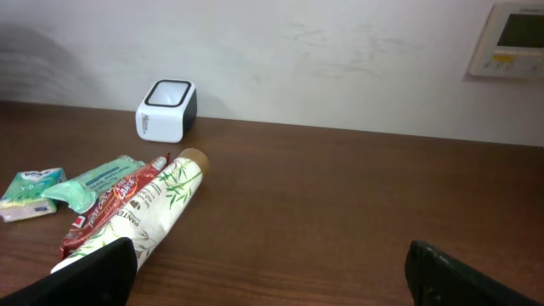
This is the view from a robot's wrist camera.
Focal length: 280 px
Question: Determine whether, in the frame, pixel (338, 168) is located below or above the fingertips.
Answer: Above.

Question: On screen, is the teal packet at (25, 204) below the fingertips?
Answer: No.

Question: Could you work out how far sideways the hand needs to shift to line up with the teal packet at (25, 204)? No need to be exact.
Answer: Left 29 centimeters.

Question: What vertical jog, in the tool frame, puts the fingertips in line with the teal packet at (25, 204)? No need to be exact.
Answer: Down 12 centimeters.

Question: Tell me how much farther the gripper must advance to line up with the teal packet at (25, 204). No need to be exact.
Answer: 19 centimeters.

